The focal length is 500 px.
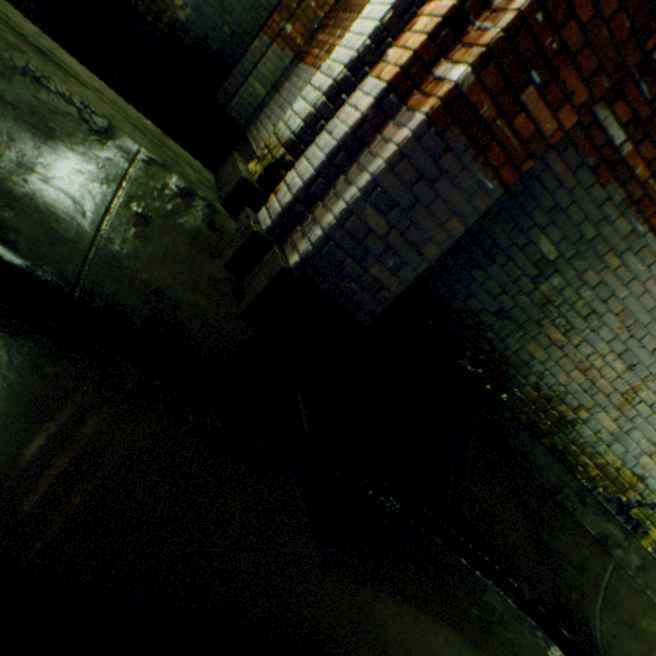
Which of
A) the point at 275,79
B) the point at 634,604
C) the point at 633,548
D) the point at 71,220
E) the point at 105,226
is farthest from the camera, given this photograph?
the point at 275,79

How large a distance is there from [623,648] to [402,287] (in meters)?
3.20

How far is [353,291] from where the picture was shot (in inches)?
121

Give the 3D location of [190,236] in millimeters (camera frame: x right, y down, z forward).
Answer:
(-789, -502, 2900)

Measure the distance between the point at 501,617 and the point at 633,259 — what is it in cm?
280

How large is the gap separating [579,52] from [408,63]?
817mm

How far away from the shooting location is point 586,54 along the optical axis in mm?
2724

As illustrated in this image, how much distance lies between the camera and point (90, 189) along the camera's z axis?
8.23ft

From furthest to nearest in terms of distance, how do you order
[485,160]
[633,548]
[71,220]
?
[633,548] → [485,160] → [71,220]

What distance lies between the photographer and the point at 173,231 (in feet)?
9.22

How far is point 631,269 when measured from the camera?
4.06 metres

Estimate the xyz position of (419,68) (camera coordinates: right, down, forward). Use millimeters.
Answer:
(463, -1321, 2837)

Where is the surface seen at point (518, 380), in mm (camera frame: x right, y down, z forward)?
(1613, 478, 4361)

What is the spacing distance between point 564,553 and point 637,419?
1309mm

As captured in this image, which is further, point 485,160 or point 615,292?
point 615,292

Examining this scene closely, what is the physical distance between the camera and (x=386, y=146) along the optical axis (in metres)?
2.82

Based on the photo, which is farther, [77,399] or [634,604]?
[634,604]

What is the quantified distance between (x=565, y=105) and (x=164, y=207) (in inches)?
85.7

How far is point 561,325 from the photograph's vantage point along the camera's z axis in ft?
13.8

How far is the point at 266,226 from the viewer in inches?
121

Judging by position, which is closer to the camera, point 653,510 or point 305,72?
point 653,510

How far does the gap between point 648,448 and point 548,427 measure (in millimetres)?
828

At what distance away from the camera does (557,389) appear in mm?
4389
